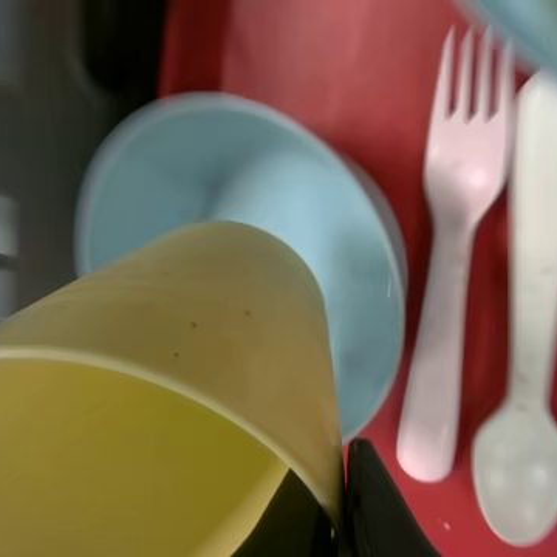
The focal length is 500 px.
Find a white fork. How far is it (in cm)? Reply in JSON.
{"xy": [471, 133], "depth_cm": 15.3}
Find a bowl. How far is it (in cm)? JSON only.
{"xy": [209, 160], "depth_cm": 18.1}
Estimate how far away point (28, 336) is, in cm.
6.5
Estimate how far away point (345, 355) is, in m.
0.191
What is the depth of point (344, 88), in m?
0.170
